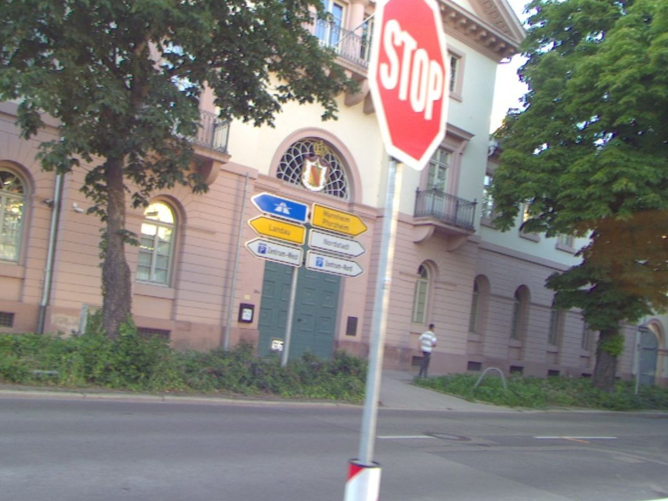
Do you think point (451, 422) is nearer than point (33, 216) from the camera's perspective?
Yes

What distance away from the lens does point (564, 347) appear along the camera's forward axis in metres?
31.4

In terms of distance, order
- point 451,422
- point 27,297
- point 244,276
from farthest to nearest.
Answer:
point 244,276 > point 27,297 > point 451,422

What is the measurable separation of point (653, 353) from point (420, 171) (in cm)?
4131

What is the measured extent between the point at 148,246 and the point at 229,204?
2696mm

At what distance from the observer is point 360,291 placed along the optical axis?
22.5 m

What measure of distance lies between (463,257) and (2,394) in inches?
773

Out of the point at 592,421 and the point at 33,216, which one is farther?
the point at 592,421

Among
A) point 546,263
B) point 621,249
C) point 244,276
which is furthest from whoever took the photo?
point 546,263

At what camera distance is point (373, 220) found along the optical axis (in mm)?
22843

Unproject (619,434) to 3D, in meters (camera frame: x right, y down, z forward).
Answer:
(6.46, 4.04, 14.55)

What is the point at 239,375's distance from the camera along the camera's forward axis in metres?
12.4

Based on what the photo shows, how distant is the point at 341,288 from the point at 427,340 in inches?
135

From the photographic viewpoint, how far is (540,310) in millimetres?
30083

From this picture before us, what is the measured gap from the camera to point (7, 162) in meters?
15.1

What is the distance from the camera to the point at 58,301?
1519 cm

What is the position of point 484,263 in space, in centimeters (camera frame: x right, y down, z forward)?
(632, 59, 2736)

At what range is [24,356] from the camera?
34.5 ft

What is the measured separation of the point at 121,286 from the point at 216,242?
23.9 ft

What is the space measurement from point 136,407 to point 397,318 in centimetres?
1486

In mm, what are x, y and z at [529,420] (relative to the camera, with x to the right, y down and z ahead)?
(4685, 3943, 15240)

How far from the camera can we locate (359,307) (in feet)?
73.6
